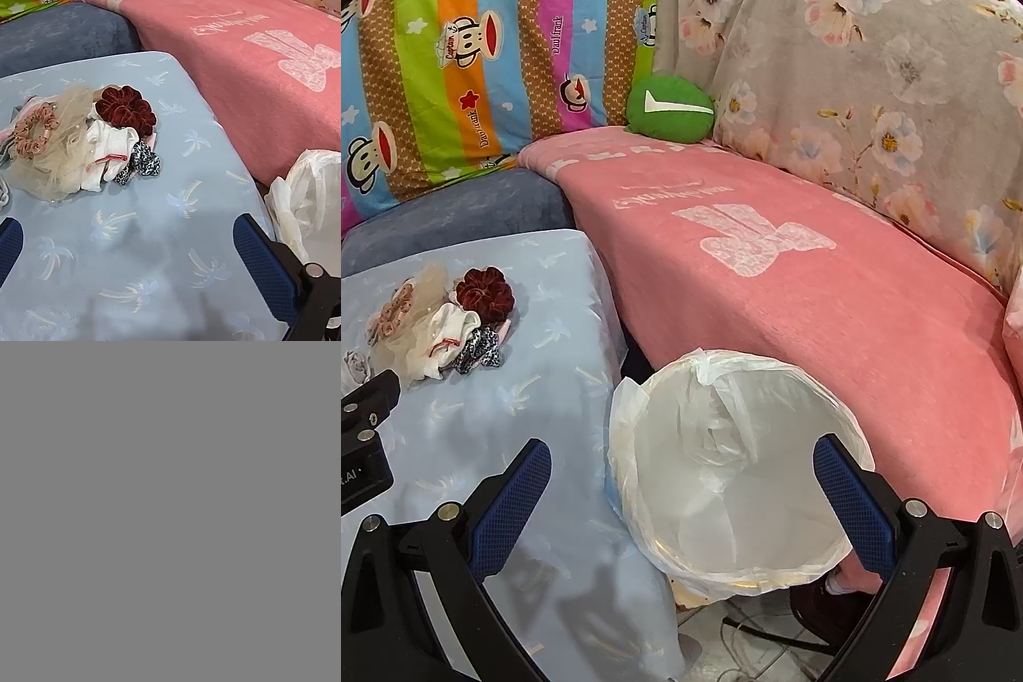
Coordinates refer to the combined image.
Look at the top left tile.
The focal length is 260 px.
The point at x=295, y=155 sits 0.447 metres from the camera.
The point at x=296, y=278 sits 0.075 metres from the camera.
The point at x=239, y=124 sits 0.532 metres from the camera.
The bench at x=81, y=289 sits 0.235 metres from the camera.
The point at x=162, y=220 sits 0.291 metres from the camera.
